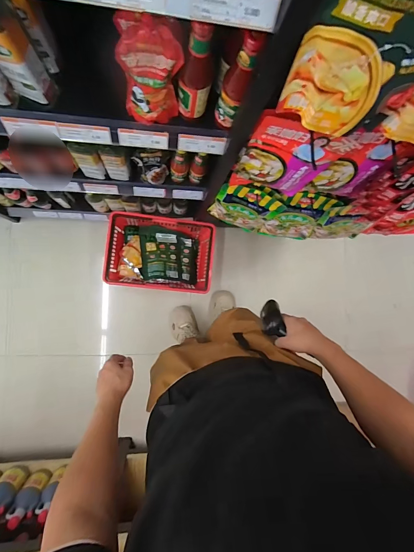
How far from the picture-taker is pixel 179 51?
0.427 meters

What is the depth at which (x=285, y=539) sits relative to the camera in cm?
20.1

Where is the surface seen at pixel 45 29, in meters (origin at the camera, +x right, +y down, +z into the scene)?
(-0.257, -0.392, 0.463)

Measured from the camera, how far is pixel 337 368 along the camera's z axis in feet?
1.647

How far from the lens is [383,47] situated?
0.325 m

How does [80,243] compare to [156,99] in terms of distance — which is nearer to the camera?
[156,99]

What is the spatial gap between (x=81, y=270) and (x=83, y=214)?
93.9cm

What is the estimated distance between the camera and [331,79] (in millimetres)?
358

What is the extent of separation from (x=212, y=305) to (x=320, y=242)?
2.050 ft

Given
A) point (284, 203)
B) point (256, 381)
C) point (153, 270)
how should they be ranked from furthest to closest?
point (153, 270), point (284, 203), point (256, 381)

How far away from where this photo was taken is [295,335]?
0.613 meters

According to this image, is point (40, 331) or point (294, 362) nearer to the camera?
point (294, 362)

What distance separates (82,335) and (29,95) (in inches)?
73.75

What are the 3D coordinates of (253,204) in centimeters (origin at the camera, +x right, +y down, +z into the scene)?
(13.6, -20.6, 84.1)

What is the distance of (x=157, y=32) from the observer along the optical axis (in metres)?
0.395

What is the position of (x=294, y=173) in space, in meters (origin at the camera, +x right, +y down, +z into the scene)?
(0.182, -0.212, 0.603)

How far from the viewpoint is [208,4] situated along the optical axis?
30.2 cm

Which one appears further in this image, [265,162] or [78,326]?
[78,326]

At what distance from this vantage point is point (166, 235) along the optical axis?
1255 mm

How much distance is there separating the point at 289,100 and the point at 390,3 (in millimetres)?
143

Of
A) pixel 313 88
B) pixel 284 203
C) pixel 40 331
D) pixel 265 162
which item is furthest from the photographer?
pixel 40 331

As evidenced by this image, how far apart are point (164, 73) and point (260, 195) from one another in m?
0.403

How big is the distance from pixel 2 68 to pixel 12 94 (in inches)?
2.25
